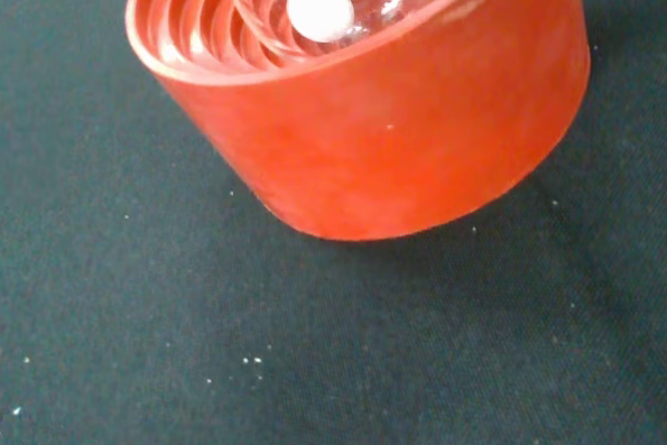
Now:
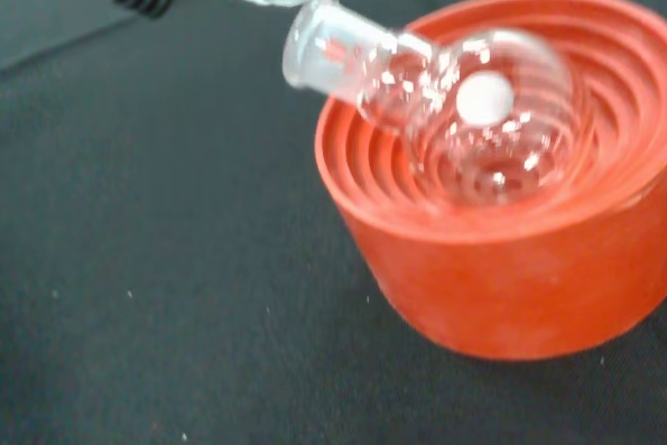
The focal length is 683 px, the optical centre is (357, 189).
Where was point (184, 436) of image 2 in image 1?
[26, 359]
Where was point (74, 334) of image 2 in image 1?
out of view
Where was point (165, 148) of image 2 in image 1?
[45, 64]
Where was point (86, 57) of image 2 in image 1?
out of view
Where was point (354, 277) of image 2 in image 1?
[222, 172]
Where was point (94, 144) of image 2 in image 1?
out of view
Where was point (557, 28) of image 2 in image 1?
out of view
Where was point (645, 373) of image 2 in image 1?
[521, 237]
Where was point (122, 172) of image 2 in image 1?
[0, 94]
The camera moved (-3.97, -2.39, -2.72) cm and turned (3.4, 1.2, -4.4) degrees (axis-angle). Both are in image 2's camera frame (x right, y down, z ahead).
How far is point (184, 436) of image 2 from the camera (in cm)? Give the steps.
Match in image 1: (26, 359)
Lens distortion: small
With the camera's turn undone = (26, 359) rotated by (-3.4, -1.2, 4.4) degrees = (-11, 377)
Parallax in x = -11 - 184 = -195 px
Pixels from centre = -11 - 357 = -368 px
Depth = (focal length * move right - pixels from centre * move ahead) / parallax = (683 * (-3.97) - (-368) * (-2.72)) / (-195) = (-2711.51 - 1000.96) / (-195) = -3712.47 / (-195) = 19.0 cm
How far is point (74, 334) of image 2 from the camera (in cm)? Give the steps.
Match in image 1: out of view, so can't triangulate
Depth ~ 23.1 cm
